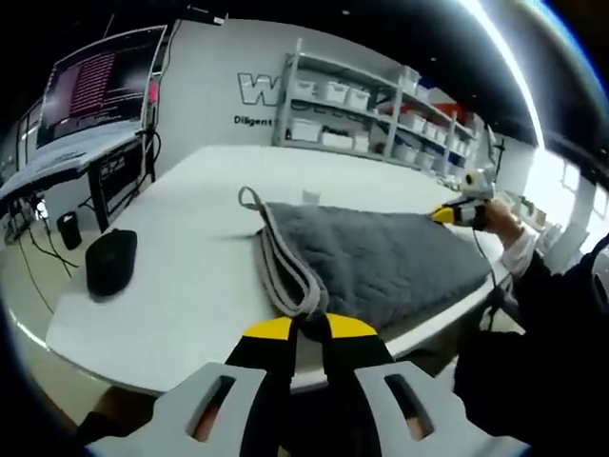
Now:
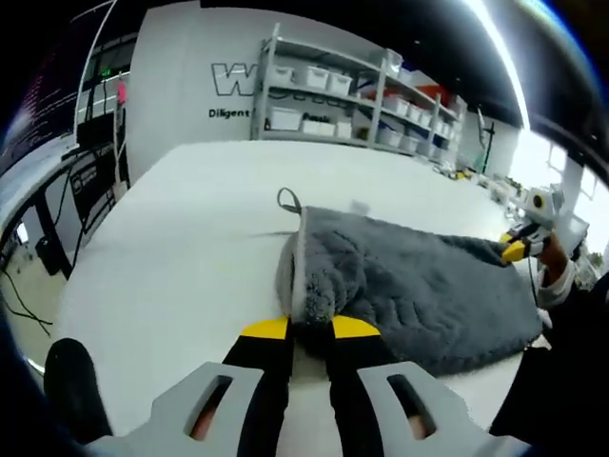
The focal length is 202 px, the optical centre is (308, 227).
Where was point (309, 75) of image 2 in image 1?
[329, 90]
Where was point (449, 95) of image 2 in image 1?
[466, 113]
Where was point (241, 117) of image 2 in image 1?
[264, 126]
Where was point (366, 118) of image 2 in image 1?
[384, 133]
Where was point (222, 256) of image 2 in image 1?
[238, 208]
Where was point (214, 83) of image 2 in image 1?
[240, 92]
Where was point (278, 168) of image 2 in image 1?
[288, 168]
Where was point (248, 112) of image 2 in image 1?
[271, 122]
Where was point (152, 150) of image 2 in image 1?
[178, 150]
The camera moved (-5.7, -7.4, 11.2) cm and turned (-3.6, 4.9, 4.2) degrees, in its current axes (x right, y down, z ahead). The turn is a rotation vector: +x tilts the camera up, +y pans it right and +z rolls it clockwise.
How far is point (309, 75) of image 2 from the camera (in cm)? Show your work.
Same point in image 1: (329, 90)
Lens distortion: too large to triangulate
Depth by eye ≈ 182.8 cm
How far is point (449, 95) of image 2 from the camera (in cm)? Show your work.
Same point in image 1: (466, 113)
Lens distortion: too large to triangulate
Depth by eye ≈ 342.6 cm
